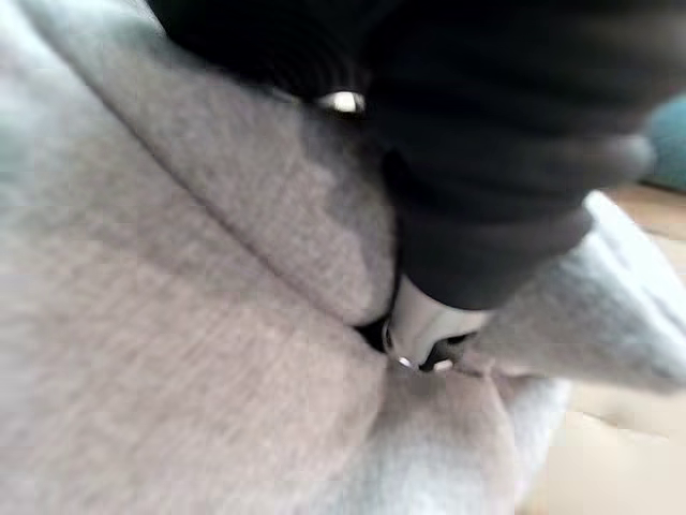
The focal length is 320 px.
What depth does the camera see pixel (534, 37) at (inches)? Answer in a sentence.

From where the picture was taken, pixel (534, 37) is about 1.6 inches away.

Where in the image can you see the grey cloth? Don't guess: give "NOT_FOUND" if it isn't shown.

(161, 353)

